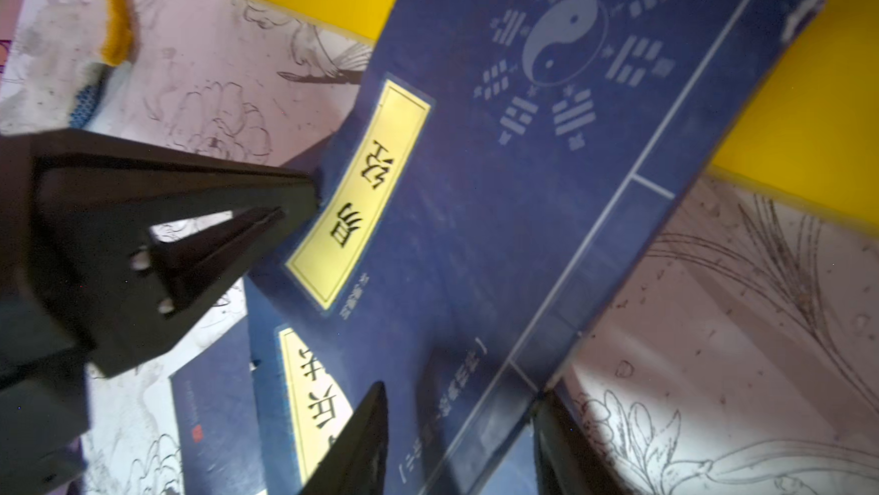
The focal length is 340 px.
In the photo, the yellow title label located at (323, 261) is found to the left of the gripper.
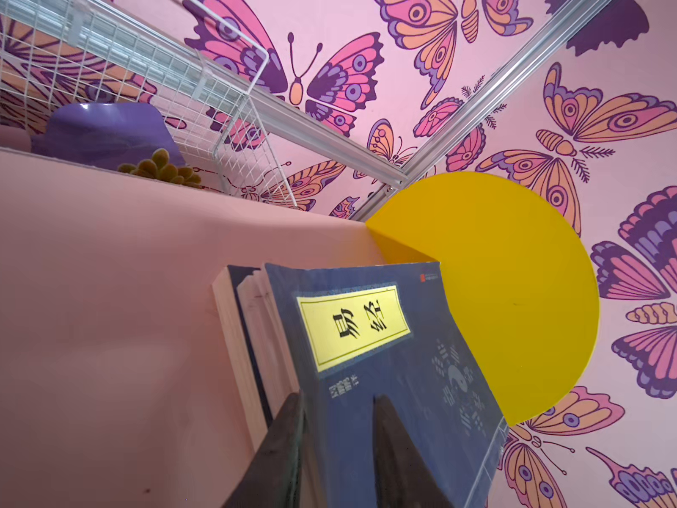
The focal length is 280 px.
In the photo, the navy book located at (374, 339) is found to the right of the gripper.
